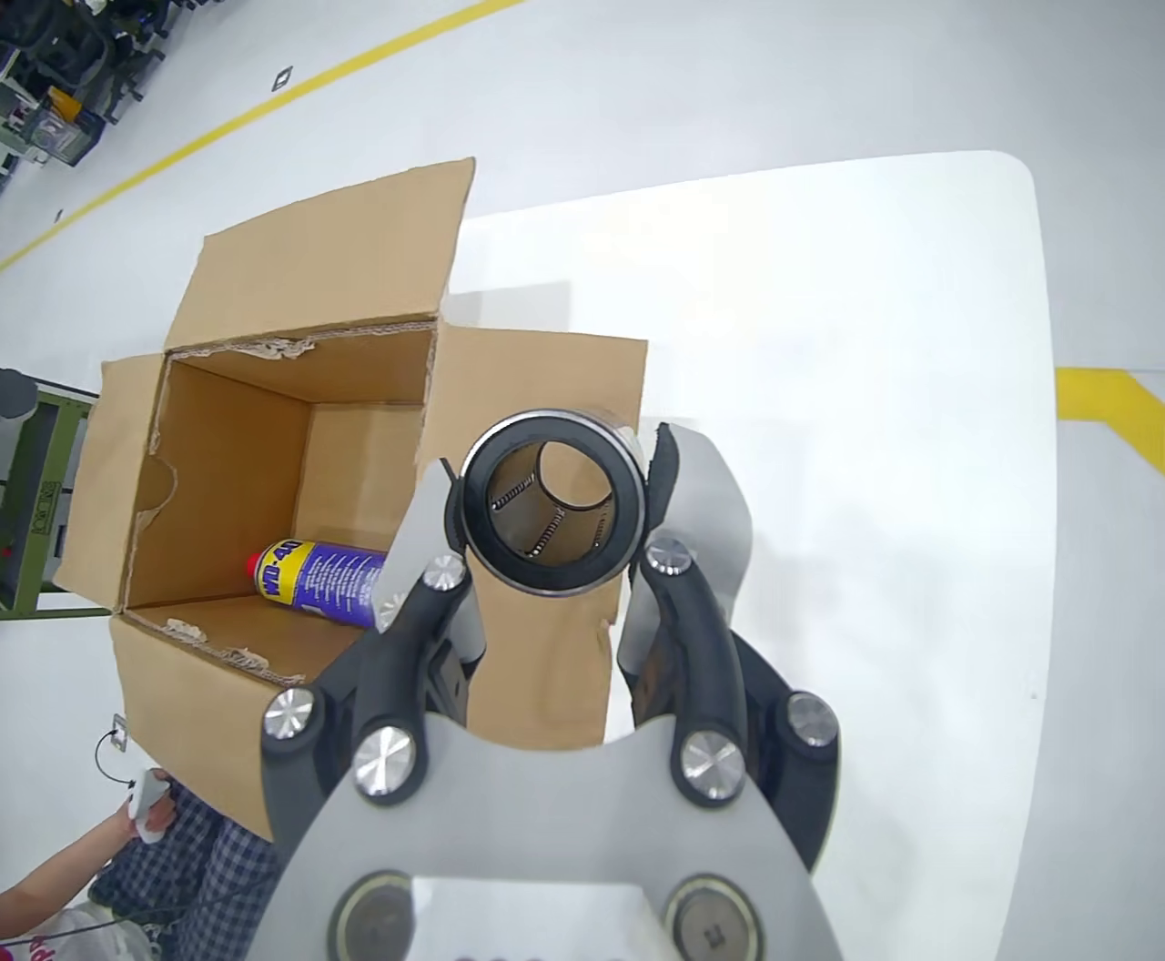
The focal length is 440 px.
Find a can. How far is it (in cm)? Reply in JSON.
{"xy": [317, 577], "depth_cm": 38.1}
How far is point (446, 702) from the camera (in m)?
0.079
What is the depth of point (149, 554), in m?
0.364
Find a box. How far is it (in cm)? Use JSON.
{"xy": [272, 384], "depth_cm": 42.7}
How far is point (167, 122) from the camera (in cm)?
229.4
